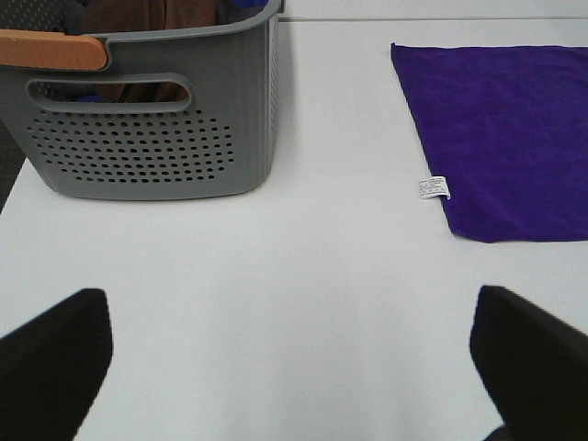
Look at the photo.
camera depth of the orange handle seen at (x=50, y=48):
29.8 cm.
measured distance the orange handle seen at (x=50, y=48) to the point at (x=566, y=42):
66.3 cm.
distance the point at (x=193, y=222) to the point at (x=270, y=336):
13.7 cm.
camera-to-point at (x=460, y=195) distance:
46.5 cm.
